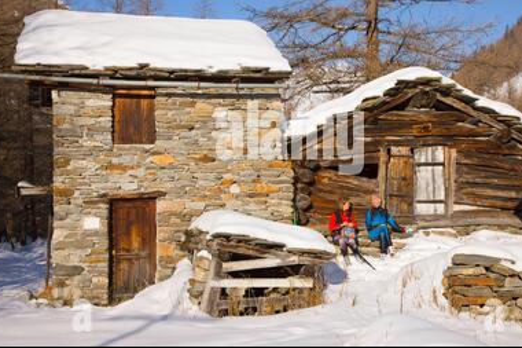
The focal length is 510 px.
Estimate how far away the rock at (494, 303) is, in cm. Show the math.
Edges: (485, 303), (503, 304)
Physical size ~ 26.9 cm
Size in pixels = sqrt((503 - 485)**2 + (304 - 303)**2) = 18 px
Distance = focal length * physical size / size in pixels = 510 * 26.9 / 18 = 762.2 cm
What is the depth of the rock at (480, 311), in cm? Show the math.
Edges: (470, 310), (491, 310)
Physical size ~ 30.1 cm
Size in pixels = 491 - 470 = 21 px
Distance = focal length * physical size / size in pixels = 510 * 30.1 / 21 = 731.0 cm
